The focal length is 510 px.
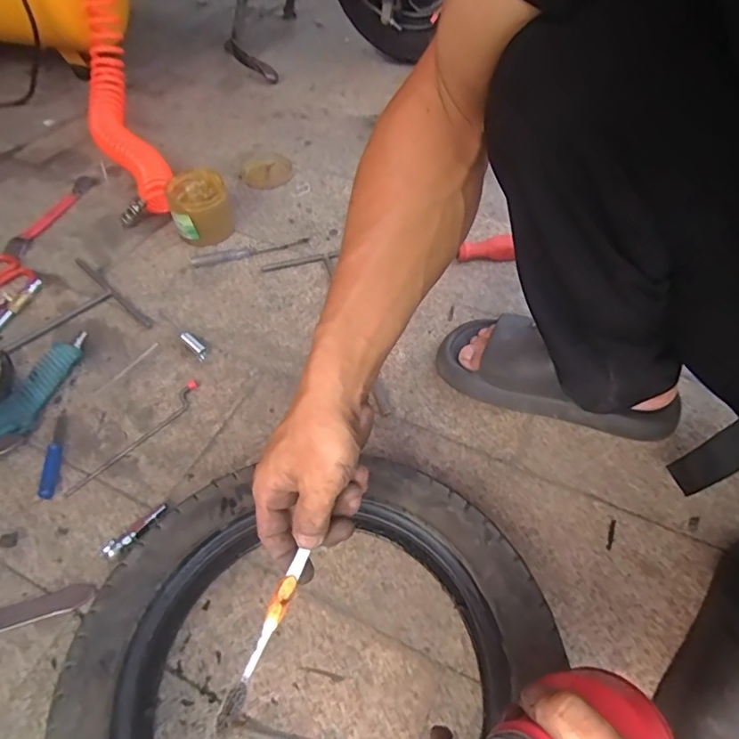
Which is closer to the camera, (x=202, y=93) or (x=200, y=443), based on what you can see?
(x=200, y=443)

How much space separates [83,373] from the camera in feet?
1.948

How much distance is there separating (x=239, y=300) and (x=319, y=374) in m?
0.380

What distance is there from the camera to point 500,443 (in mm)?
544

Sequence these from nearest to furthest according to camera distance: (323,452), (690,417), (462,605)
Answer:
(323,452) → (462,605) → (690,417)

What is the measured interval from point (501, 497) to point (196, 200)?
571mm

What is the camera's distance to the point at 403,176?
334 mm

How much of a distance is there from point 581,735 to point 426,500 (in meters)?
0.228

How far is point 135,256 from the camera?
0.716m

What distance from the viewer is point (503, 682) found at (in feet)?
1.169

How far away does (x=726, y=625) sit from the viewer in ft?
1.325

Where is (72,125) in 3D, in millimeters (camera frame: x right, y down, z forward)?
(-544, -448, 933)

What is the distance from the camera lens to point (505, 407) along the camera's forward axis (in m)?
0.573

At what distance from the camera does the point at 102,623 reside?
0.377 meters

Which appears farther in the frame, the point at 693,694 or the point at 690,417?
the point at 690,417

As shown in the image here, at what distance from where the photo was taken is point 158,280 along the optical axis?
686 millimetres

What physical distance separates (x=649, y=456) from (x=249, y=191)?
2.222 ft

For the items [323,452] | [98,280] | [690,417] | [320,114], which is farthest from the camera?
[320,114]

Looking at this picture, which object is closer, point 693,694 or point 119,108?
point 693,694

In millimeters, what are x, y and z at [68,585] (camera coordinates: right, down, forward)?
(-267, 191, 451)

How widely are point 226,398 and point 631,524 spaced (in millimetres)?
440

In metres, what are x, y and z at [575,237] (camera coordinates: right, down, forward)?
(0.115, -0.074, 0.284)

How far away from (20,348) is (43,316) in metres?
0.059
